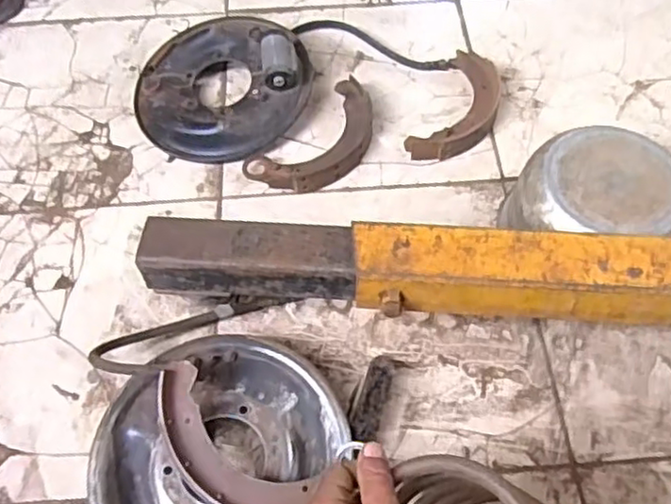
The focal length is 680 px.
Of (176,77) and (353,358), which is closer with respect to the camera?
(353,358)

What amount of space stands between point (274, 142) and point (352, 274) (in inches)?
14.15

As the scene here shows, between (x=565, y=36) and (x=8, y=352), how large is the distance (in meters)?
0.951

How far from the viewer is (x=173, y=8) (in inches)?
46.62

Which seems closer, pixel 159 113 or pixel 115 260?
pixel 115 260

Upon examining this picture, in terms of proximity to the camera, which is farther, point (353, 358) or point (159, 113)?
point (159, 113)

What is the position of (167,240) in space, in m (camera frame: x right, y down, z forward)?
(-0.177, -0.012, 0.718)

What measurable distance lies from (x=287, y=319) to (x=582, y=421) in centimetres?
37.0

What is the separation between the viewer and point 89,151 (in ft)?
3.343

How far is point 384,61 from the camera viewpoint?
1.102 meters

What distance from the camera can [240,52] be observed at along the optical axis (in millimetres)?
1060

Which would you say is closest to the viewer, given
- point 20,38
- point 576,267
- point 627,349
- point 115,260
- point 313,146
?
point 576,267

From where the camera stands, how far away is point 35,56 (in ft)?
3.658

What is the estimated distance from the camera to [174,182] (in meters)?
0.985

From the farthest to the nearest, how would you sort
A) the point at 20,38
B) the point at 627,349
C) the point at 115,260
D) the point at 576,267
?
the point at 20,38, the point at 115,260, the point at 627,349, the point at 576,267

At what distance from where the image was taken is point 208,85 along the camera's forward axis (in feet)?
3.534

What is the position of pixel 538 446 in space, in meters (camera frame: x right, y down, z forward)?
(0.230, 0.221, 0.769)

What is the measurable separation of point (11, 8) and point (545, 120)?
905 mm

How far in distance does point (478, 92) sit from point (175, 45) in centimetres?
47.4

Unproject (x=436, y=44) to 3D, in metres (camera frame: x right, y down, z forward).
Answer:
(0.167, -0.340, 1.118)

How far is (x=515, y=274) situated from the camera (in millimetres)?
694

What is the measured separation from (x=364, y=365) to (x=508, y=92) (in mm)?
518

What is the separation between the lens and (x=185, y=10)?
1178mm
